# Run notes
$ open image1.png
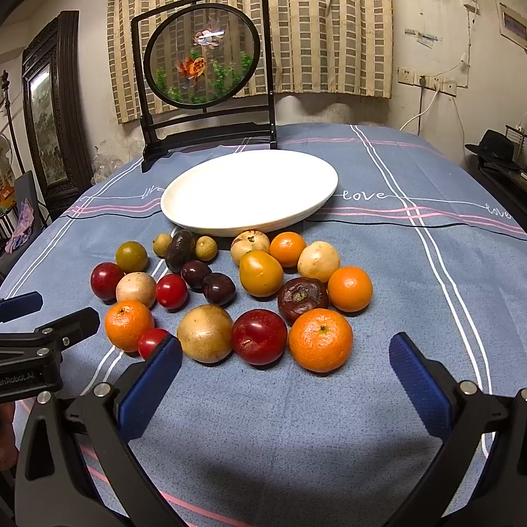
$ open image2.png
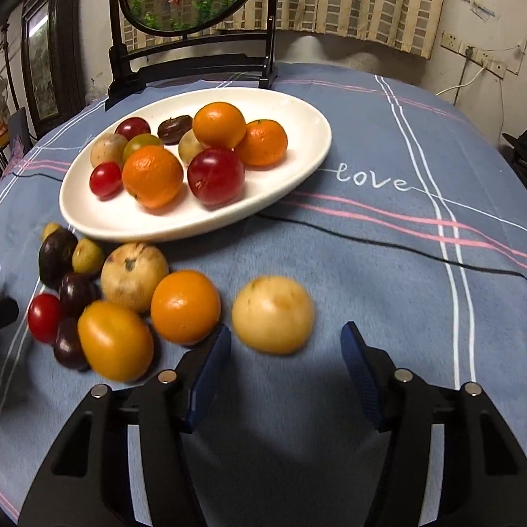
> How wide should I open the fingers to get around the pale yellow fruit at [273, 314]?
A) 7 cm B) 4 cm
B
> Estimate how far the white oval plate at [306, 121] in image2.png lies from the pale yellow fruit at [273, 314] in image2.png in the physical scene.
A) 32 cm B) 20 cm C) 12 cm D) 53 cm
B
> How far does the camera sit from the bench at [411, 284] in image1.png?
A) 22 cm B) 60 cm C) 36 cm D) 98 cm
A
